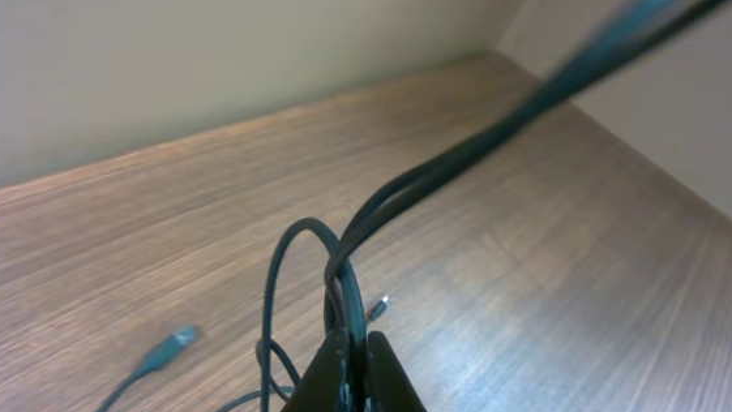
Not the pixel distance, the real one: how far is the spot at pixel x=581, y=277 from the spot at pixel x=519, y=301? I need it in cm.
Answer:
11.5
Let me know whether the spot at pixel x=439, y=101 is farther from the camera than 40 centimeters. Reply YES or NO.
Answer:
YES.
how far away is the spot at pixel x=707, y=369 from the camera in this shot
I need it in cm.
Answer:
48.6
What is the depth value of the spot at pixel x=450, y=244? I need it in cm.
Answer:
48.9
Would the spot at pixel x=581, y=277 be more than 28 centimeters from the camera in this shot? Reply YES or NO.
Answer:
YES.
